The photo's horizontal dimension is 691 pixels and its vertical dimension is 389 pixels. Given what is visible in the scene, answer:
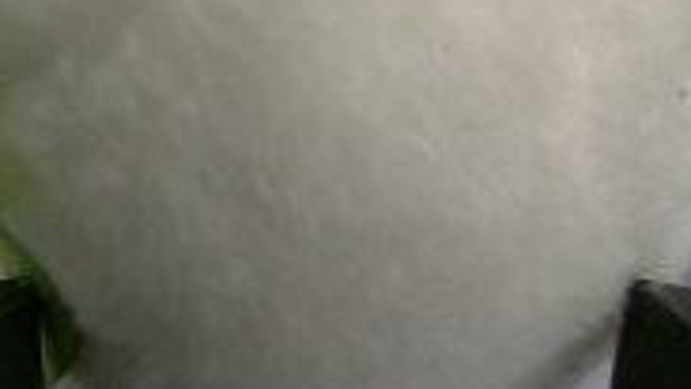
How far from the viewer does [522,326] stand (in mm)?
89

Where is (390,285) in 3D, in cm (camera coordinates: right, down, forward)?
(0.4, 0.9, 8.1)

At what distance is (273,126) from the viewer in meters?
0.073

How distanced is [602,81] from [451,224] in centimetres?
2.4

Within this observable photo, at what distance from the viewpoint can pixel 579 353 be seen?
0.096m

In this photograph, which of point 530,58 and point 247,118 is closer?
point 247,118

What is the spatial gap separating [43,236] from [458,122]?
0.046 meters

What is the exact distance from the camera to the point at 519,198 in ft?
0.321

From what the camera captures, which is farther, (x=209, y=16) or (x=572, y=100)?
(x=572, y=100)

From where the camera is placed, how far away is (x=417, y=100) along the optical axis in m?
0.089

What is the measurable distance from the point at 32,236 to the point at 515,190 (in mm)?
54

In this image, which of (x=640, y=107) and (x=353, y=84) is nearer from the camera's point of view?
(x=353, y=84)

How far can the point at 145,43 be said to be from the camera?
0.072 meters

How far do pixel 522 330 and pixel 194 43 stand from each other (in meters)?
0.046

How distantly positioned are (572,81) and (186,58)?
0.152 feet

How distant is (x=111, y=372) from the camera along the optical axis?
0.299ft

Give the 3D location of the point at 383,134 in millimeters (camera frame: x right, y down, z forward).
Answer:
(4, -6, 89)

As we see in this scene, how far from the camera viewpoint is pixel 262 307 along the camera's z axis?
8.1 cm

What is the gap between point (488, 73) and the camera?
0.301 ft

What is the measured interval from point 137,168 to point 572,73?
4.9 centimetres

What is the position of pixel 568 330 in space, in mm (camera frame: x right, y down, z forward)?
(24, 15, 93)
